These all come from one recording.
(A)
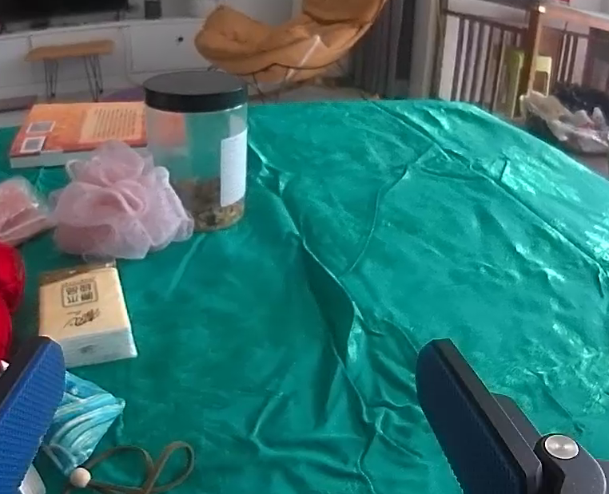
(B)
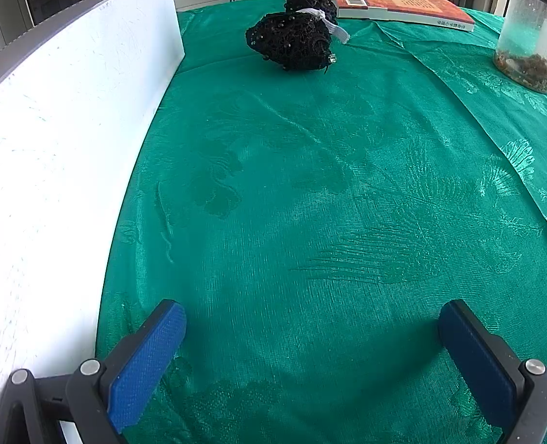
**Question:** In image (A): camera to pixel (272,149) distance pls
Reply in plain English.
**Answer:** Looks like 56.7 centimetres.

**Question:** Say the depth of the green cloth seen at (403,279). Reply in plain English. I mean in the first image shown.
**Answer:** I'd say 36.2 centimetres.

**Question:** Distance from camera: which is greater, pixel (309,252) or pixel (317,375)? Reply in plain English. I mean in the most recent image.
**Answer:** Pixel (309,252) is more distant.

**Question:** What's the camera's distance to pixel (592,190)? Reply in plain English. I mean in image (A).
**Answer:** Its depth is about 53.5 centimetres.

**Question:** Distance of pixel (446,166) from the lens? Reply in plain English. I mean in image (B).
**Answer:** It's about 15.0 centimetres away.

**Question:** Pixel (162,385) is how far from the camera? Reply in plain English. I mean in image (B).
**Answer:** Its depth is about 10.0 centimetres.

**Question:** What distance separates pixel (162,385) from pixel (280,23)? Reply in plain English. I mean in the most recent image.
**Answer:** Straight line: 24.6 centimetres.

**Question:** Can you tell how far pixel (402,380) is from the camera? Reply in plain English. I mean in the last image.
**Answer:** The depth is 9.2 centimetres.

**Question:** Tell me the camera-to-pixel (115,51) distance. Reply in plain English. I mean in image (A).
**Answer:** That's 252.3 centimetres.

